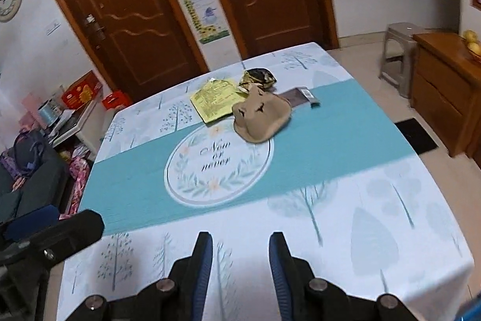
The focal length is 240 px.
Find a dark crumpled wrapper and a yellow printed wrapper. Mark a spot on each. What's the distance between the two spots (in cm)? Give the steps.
Dark crumpled wrapper: at (259, 78), depth ≈ 44.5 cm
Yellow printed wrapper: at (215, 98), depth ≈ 51.3 cm
Gap in the image plane ≈ 9.5 cm
Depth gap = 51.3 − 44.5 = 6.8 cm
Straight-line distance = √(gap in the image plane² + depth gap²) = √(9.5² + 6.8²) = 11.7 cm
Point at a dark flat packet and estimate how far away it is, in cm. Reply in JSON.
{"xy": [302, 98], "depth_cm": 40.4}
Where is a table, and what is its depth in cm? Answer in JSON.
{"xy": [357, 220], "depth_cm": 26.3}
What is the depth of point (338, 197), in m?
0.292
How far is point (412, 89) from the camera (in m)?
1.108
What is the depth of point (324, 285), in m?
0.077
